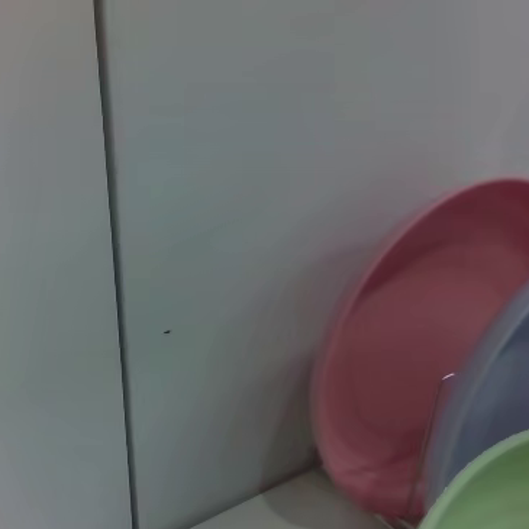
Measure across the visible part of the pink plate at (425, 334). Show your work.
Physical size ≈ 18.0 cm
Edges: (337, 485), (514, 180)
Apparent size = √((514 − 337)² + (485 − 180)²) = 353 px
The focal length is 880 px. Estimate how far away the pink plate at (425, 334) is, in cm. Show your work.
Distance from the camera = focal length × physical size ÷ apparent size = 880 × 18.0 ÷ 353 = 44.9 cm
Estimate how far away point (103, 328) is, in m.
0.418
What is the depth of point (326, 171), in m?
0.454
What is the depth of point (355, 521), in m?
0.510
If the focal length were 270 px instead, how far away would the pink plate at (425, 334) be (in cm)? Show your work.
Distance from the camera = focal length × physical size ÷ apparent size = 270 × 18.0 ÷ 353 = 13.8 cm
